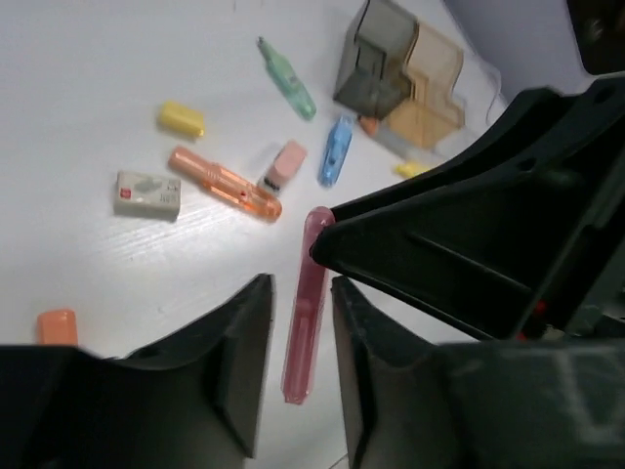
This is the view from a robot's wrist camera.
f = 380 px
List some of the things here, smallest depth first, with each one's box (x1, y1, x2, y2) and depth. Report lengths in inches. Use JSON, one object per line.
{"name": "orange block", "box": [37, 309, 78, 345], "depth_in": 10.5}
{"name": "white rectangular block", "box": [114, 171, 181, 220], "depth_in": 12.7}
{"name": "yellow block", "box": [158, 101, 205, 138], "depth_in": 14.2}
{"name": "orange plastic tube", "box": [169, 147, 282, 222], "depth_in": 14.5}
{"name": "pink block", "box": [260, 141, 307, 193], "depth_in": 15.1}
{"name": "green plastic bottle", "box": [258, 37, 316, 120], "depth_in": 17.8}

